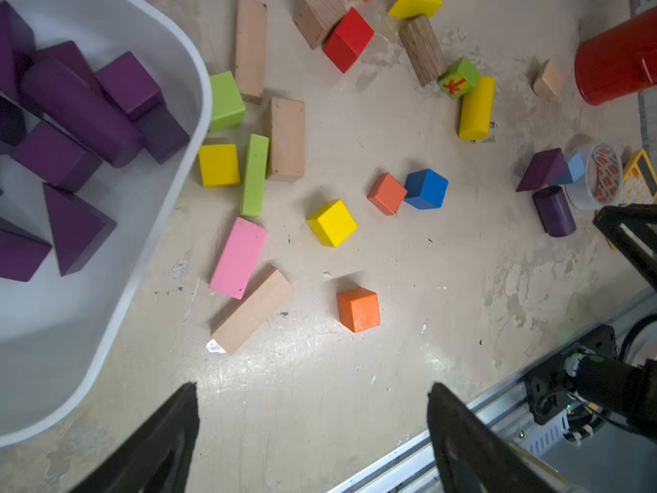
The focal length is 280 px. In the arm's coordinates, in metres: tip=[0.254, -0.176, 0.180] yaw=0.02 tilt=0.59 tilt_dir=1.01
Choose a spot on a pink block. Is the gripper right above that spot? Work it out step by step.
Pink block: pixel (241, 253)
Going straight down, the gripper lands at: (254, 304)
Error right in the image: about -0.011 m
Error up in the image: about 0.040 m
Image right, in the arm's axes = (cos(yaw), sin(yaw)) = (cos(0.02), sin(0.02)) = (1.000, 0.020)
Image up, in the arm's axes = (-sin(yaw), cos(yaw)) = (-0.020, 1.000)
Move = error right * image right + error up * image up = -0.011 * (1.000, 0.020) + 0.040 * (-0.020, 1.000) = (-0.012, 0.040) m
Target = tip + move = (0.254, -0.176) + (-0.012, 0.040) = (0.242, -0.136) m
Distance to move = sqrt((-0.012)^2 + 0.040^2) = 0.042 m
Lined up (within 0.02 m)? 0.042 >= 0.02, so no
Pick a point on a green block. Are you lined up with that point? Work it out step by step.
Green block: pixel (260, 143)
Going straight down, the gripper lands at: (254, 304)
Error right in the image: about 0.001 m
Error up in the image: about 0.122 m
Image right, in the arm's axes = (cos(yaw), sin(yaw)) = (cos(0.02), sin(0.02)) = (1.000, 0.020)
Image up, in the arm's axes = (-sin(yaw), cos(yaw)) = (-0.020, 1.000)
Move = error right * image right + error up * image up = 0.001 * (1.000, 0.020) + 0.122 * (-0.020, 1.000) = (-0.001, 0.122) m
Target = tip + move = (0.254, -0.176) + (-0.001, 0.122) = (0.253, -0.054) m
Distance to move = sqrt((-0.001)^2 + 0.122^2) = 0.122 m
Lined up (within 0.02 m)? 0.122 >= 0.02, so no
